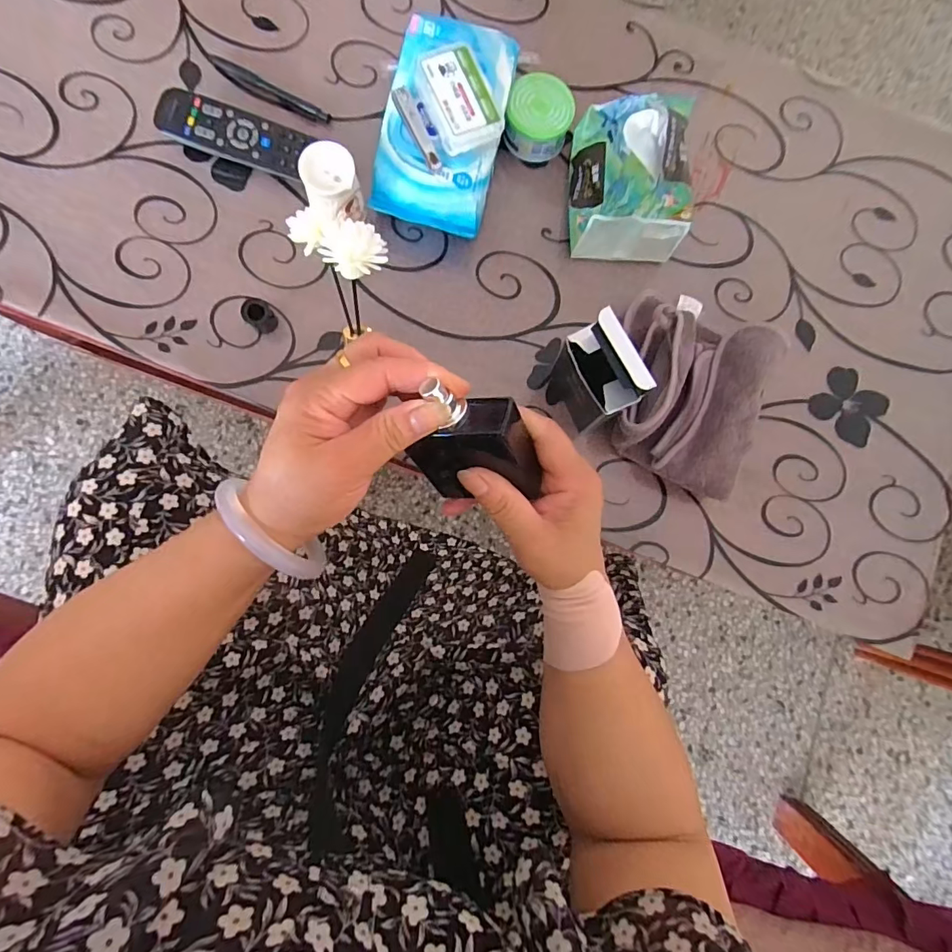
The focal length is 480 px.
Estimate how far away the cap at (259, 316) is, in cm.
45.0
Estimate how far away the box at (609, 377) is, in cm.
41.4
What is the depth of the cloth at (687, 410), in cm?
45.1
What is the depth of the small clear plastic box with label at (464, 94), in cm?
41.6
